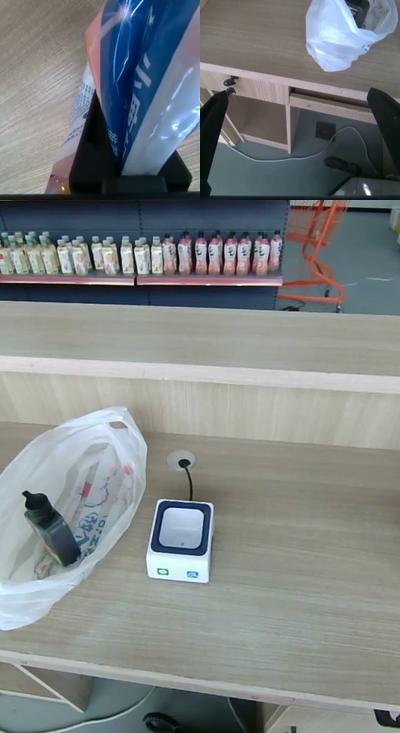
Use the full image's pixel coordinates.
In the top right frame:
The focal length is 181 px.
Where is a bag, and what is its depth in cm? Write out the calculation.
Location: (341, 33)
Edge pixels: (305, 35), (386, 35)
Size in the image = 386 − 305 = 81 px
Actual size ≈ 15.4 cm
Distance = focal length × actual size / size in the image = 181 × 15.4 / 81 = 34.4 cm
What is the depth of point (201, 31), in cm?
49.1
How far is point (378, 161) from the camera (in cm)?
96.1
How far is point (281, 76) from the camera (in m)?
0.399
